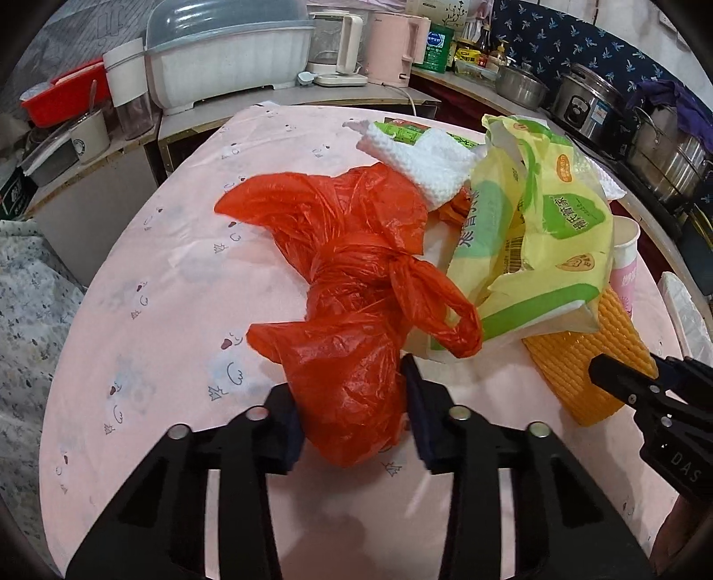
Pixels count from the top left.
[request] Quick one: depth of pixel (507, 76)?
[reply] The depth is 565 mm.
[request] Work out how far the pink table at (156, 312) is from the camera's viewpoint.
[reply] It's 142 mm away.
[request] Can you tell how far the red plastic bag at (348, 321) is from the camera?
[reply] Looks like 99 mm.
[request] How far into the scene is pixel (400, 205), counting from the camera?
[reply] It's about 120 mm away.
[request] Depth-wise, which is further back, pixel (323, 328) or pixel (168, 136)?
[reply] Pixel (168, 136).
